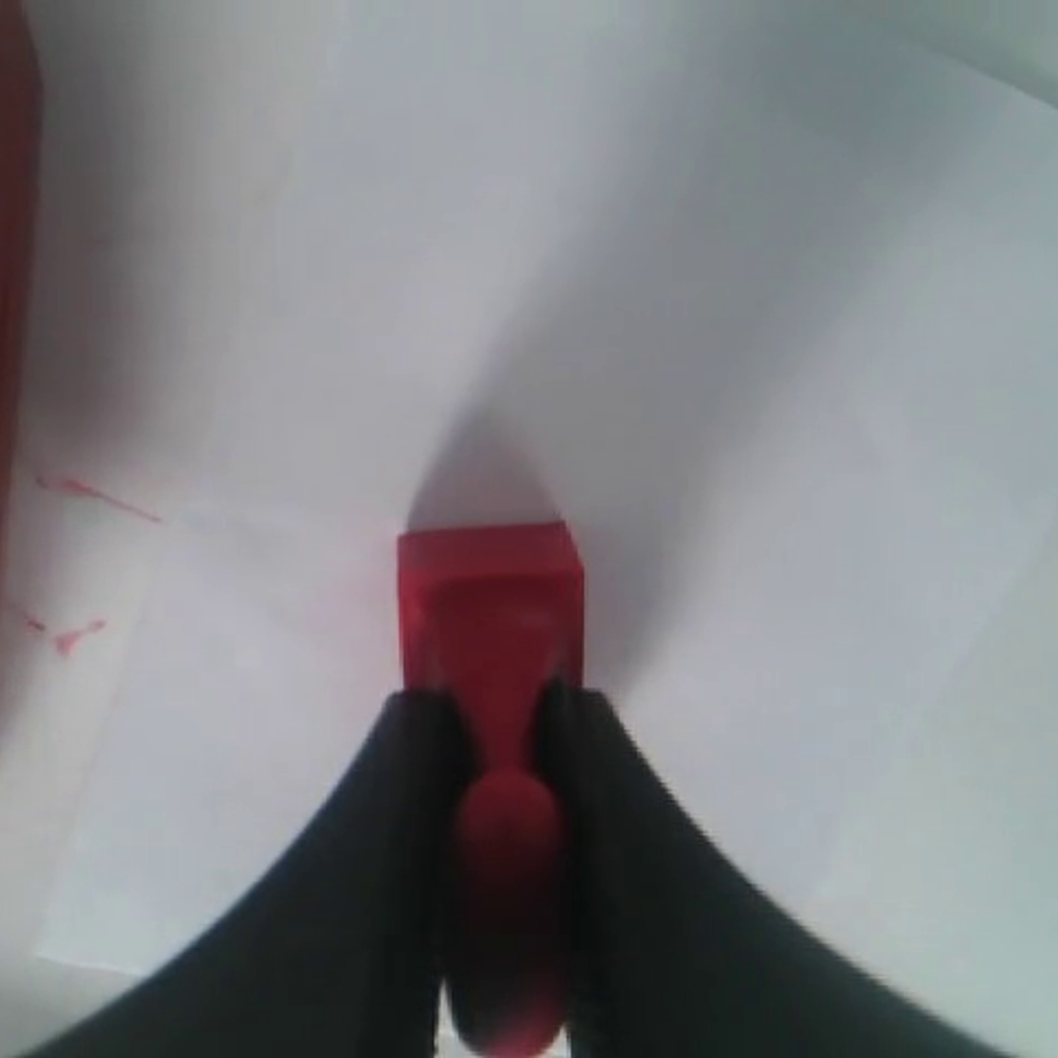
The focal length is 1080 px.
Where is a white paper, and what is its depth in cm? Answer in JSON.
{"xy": [743, 287], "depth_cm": 11.7}
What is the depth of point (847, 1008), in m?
0.063
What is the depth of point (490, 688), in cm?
10.9
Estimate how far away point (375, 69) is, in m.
0.105
